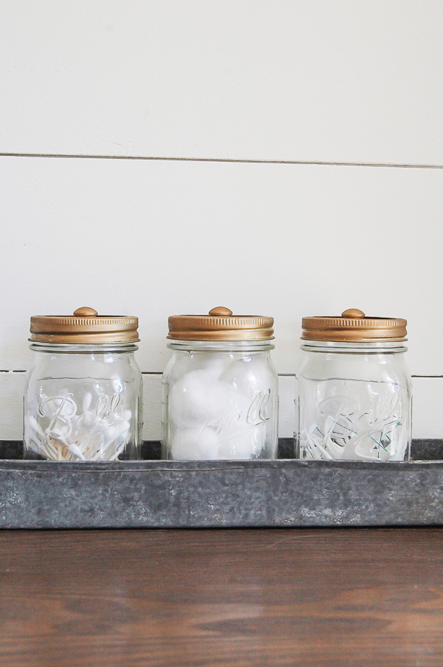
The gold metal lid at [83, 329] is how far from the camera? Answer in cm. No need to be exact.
45

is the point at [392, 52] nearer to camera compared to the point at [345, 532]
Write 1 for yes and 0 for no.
0

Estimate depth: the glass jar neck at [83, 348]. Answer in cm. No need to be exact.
47

